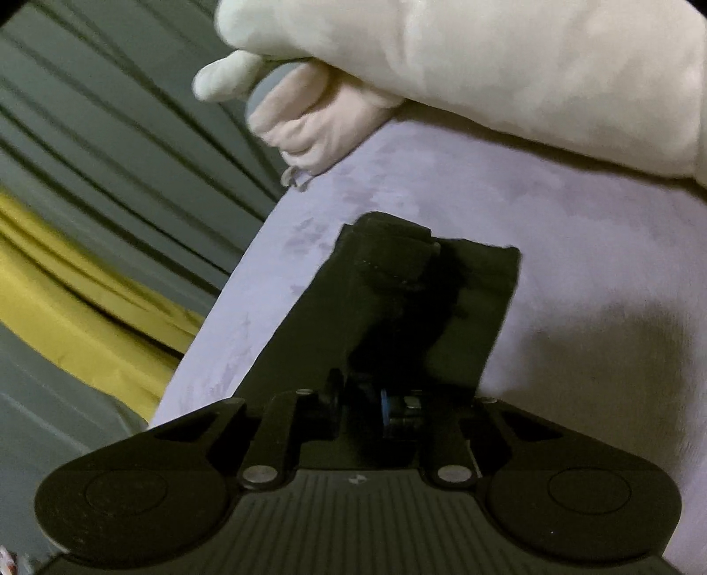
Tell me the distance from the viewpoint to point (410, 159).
By my estimate, point (410, 159) is 282 mm from the camera.
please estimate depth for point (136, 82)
The distance between the lens and point (136, 82) is 740 mm.
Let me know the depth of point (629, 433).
Point (629, 433) lies at roughly 91 mm from the camera.
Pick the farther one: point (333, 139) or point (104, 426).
Between point (333, 139) and point (104, 426), the greater distance from the camera belongs to point (104, 426).
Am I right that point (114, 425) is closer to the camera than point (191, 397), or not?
No.
